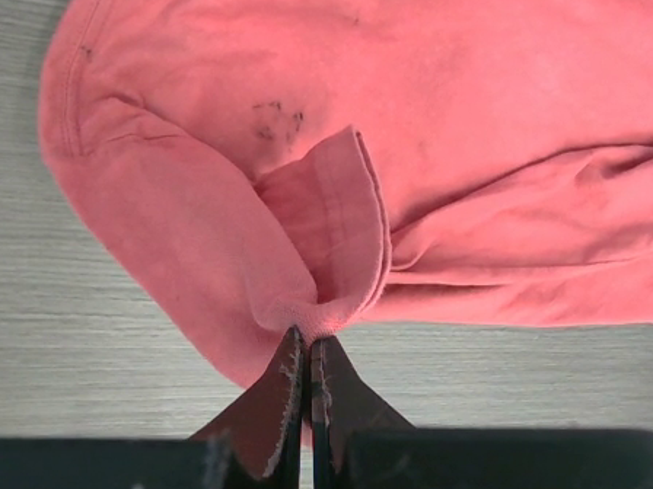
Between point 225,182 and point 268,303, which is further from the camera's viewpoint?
point 225,182

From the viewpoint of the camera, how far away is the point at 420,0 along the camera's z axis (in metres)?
0.302

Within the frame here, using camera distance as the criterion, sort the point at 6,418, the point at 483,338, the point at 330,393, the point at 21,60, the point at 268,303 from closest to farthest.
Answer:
the point at 330,393, the point at 268,303, the point at 21,60, the point at 6,418, the point at 483,338

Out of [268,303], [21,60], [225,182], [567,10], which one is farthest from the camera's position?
[567,10]

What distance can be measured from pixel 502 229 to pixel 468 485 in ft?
1.082

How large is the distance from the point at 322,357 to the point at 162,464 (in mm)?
87

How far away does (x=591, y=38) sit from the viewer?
1.092 ft

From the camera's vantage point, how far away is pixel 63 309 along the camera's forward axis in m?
0.288

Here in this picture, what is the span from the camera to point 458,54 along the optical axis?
1.032ft

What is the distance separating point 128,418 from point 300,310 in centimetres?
20.4

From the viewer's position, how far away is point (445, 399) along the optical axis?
36.7 cm

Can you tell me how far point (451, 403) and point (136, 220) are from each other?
0.237 meters

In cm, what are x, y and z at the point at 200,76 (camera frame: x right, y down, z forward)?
(-6.1, -8.2, 28.1)

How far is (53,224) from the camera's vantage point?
0.913 feet

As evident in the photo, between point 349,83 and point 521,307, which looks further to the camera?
point 521,307

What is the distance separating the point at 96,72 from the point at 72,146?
0.116 feet

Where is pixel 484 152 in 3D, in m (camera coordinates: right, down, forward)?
(0.091, -0.053, 0.332)

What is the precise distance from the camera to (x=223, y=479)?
35mm

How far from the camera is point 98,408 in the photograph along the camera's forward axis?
0.305 metres

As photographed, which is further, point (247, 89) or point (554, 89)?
point (554, 89)

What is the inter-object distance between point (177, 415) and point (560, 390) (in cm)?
25.8

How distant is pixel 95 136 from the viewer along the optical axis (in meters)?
0.257

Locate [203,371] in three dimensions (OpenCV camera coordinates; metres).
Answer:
(-0.069, 0.071, 0.317)
